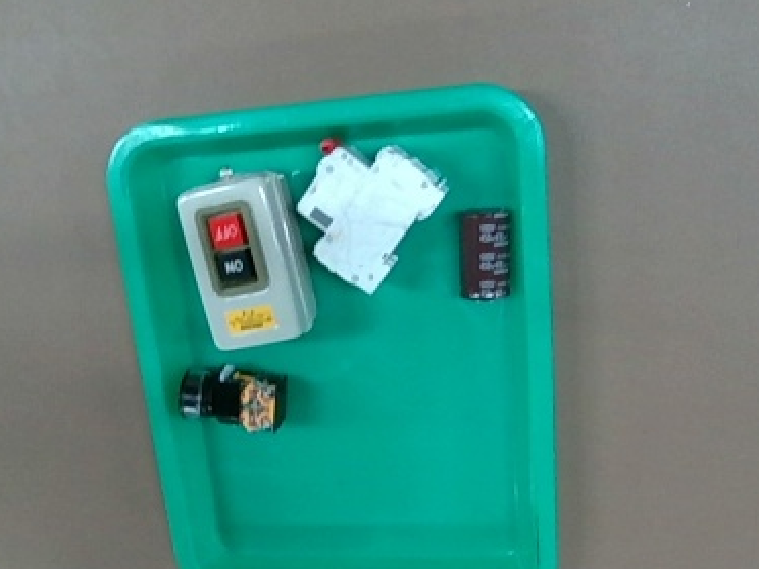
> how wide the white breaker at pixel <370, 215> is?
roughly 0.061m
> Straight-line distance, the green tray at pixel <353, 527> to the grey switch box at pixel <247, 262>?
roughly 0.211m
